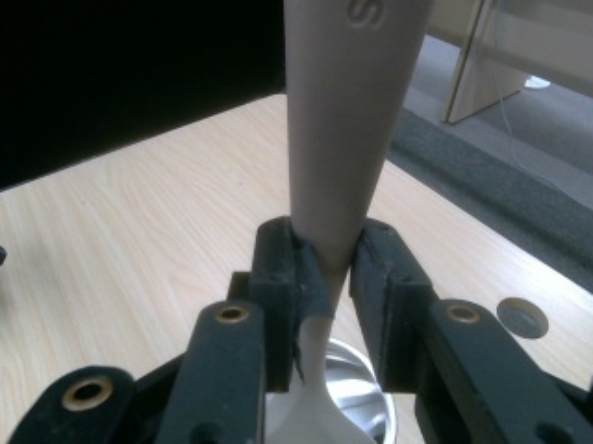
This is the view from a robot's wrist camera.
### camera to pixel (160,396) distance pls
About 64 millimeters.

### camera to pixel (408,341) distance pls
About 78 millimeters.

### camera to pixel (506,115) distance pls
About 1883 millimeters.

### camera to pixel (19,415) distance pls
About 345 millimeters.

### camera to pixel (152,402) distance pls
About 63 millimeters.

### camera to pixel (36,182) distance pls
About 553 millimeters.

